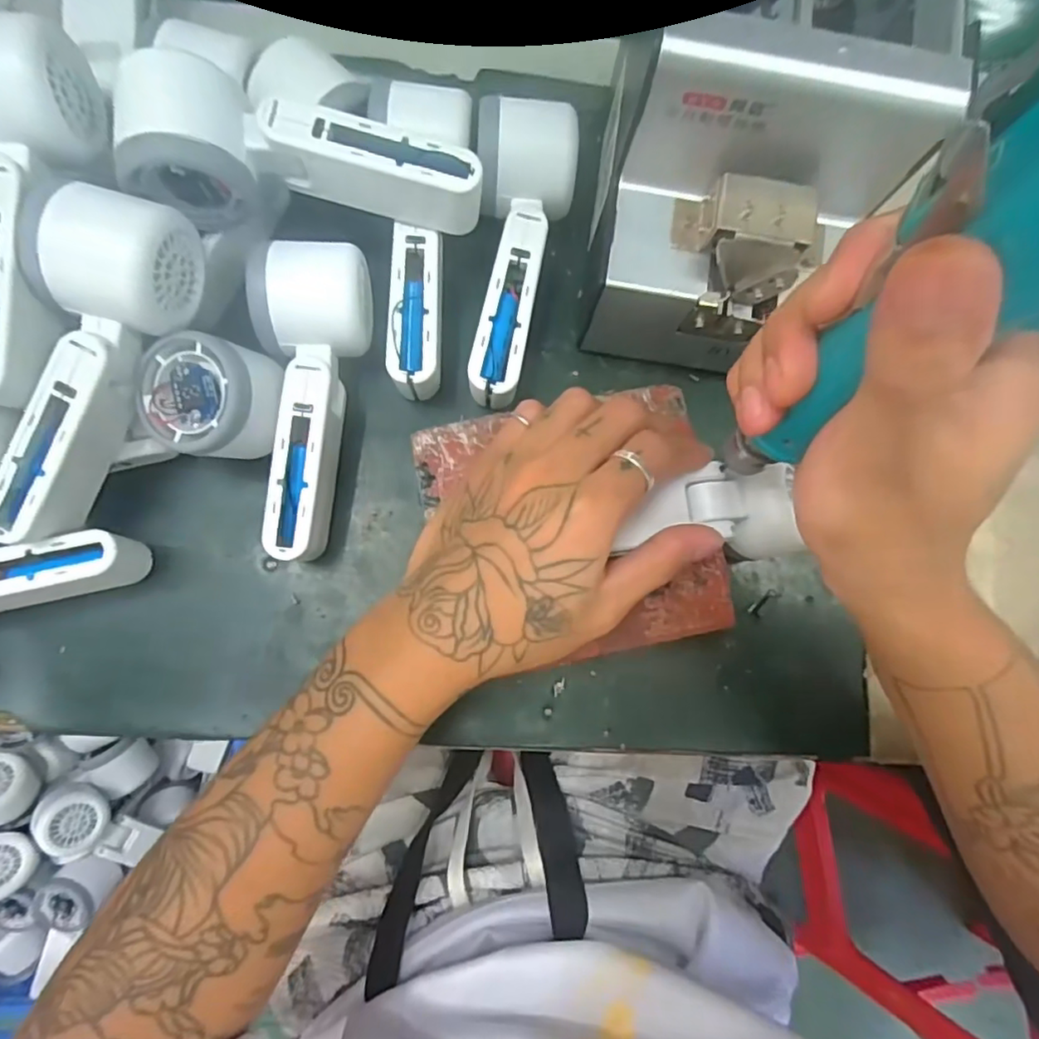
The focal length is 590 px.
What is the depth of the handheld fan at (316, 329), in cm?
31.0
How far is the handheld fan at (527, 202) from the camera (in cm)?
33.2
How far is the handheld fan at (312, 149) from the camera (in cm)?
28.8
